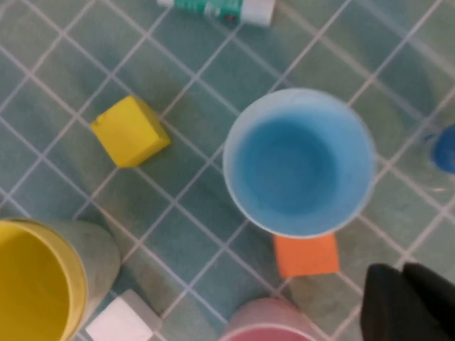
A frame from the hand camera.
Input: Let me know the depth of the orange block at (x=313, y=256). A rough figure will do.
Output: It's roughly 26 centimeters from the lens.
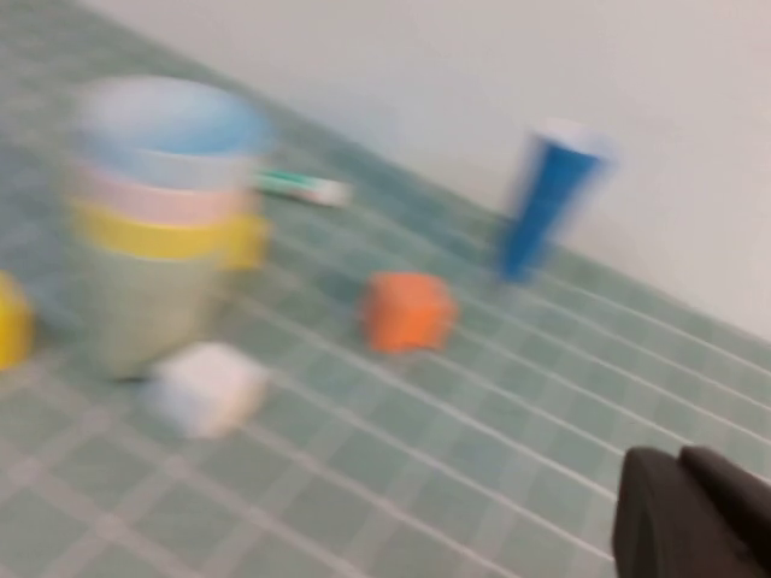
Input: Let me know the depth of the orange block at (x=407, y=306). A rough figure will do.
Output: It's roughly 42 centimeters from the lens.
